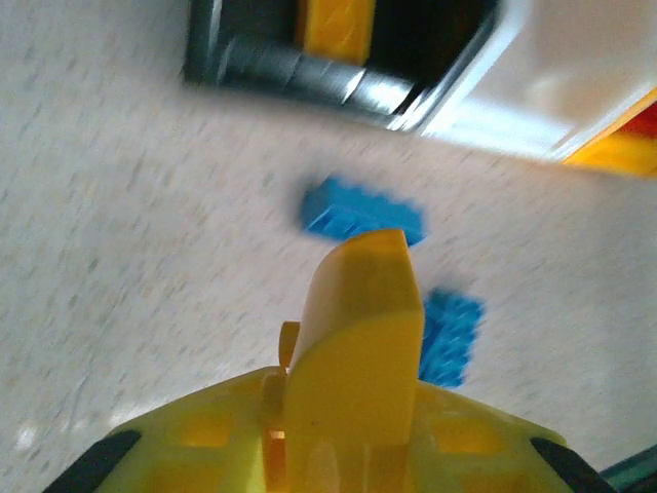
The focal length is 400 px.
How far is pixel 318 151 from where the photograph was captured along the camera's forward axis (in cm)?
22.4

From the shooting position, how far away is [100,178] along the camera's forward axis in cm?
18.1

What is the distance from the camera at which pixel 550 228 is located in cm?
31.8

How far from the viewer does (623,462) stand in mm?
427

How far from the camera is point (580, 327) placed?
14.01 inches

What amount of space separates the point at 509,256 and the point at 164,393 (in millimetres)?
252

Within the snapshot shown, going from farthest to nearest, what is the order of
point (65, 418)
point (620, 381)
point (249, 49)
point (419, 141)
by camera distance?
point (620, 381), point (419, 141), point (65, 418), point (249, 49)

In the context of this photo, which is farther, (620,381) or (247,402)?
(620,381)

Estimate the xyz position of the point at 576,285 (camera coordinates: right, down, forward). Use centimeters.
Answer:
(21.5, 3.4, 34.4)

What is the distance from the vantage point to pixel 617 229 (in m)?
0.357

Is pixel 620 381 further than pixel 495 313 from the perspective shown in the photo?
Yes

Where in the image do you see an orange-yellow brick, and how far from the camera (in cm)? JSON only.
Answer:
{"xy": [340, 27], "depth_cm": 19.2}

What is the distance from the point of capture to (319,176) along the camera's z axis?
227 millimetres

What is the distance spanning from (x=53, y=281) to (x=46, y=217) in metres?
0.029

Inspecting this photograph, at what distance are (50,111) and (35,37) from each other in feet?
0.096

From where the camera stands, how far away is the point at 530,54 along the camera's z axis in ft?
0.908

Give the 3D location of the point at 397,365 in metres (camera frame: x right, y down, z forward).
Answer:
(0.011, 0.019, 0.064)

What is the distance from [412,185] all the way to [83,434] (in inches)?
8.91
